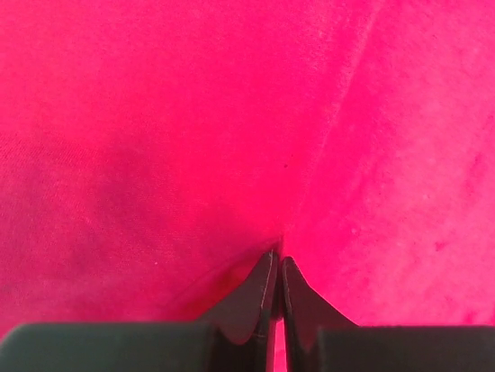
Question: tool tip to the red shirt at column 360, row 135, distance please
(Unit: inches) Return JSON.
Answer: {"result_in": 2.6}

